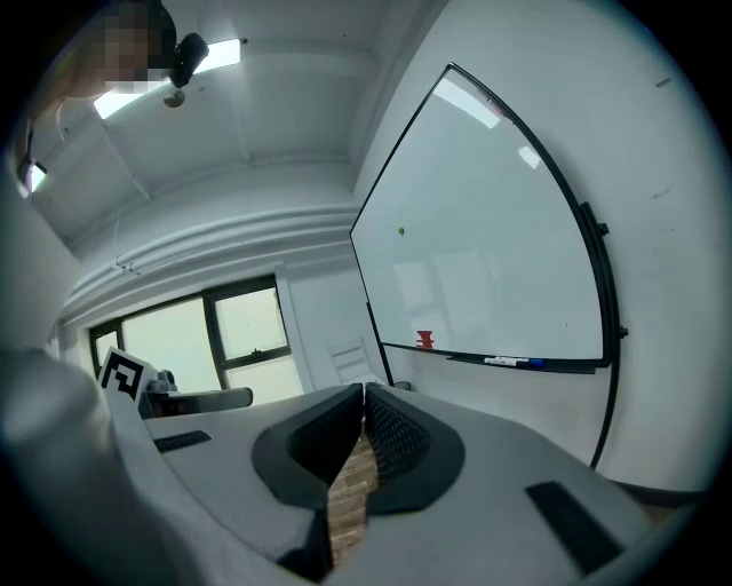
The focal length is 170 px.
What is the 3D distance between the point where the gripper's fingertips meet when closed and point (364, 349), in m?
1.756

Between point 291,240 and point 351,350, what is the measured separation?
134.4cm

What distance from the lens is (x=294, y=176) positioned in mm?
1824

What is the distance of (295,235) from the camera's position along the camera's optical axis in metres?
1.671

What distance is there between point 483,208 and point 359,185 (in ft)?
5.721

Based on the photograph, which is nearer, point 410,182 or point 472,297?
point 472,297

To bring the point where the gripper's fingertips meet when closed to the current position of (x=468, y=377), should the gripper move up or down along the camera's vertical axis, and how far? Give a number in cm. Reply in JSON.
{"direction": "down", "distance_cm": 44.1}

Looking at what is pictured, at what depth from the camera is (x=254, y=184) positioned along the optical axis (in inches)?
64.93

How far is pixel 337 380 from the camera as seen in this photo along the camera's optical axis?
165.3 cm

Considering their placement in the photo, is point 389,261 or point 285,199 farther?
point 285,199

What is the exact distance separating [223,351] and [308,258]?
146.0 centimetres

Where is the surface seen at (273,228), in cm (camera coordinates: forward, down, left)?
(142.1, -62.5, 84.1)

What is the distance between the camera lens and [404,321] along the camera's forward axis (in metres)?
0.896

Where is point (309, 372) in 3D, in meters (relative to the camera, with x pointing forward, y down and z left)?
(1.596, 0.752, 0.559)

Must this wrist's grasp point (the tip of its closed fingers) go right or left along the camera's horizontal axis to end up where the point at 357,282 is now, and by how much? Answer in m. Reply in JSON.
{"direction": "left", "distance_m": 0.088}

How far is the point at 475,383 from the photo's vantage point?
873mm

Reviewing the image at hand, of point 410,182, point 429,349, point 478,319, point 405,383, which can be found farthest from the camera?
point 405,383

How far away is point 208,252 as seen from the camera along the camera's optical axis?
1340 mm

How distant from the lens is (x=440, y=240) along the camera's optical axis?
1.845 feet

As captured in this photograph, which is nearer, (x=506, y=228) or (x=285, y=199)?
(x=506, y=228)

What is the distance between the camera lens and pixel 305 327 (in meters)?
1.676

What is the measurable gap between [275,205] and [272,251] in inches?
20.71

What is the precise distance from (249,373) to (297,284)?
1.160 meters

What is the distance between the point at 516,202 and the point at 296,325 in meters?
1.783

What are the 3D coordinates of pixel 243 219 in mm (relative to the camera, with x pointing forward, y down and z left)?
(1176, -633, 1002)

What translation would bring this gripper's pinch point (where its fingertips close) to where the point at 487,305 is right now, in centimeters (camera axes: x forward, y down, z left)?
(34.1, -2.8, -36.4)

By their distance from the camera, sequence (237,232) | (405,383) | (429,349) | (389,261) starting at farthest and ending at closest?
1. (405,383)
2. (237,232)
3. (389,261)
4. (429,349)
